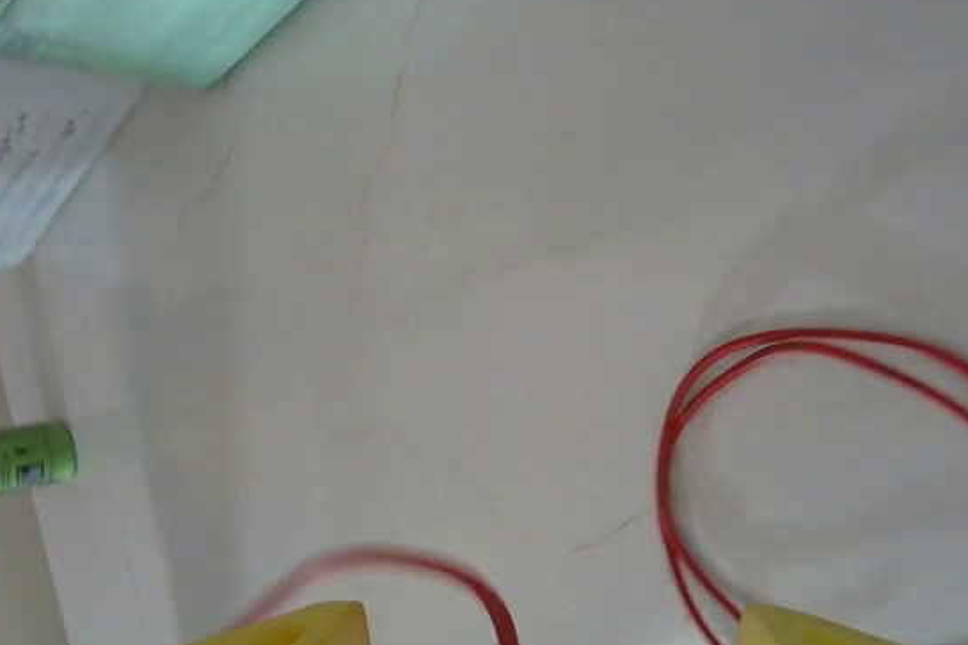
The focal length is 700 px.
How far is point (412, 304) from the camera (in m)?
0.273
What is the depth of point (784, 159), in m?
0.177
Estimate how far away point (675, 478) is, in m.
0.211
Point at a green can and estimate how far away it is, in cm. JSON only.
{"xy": [27, 457], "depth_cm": 51.8}
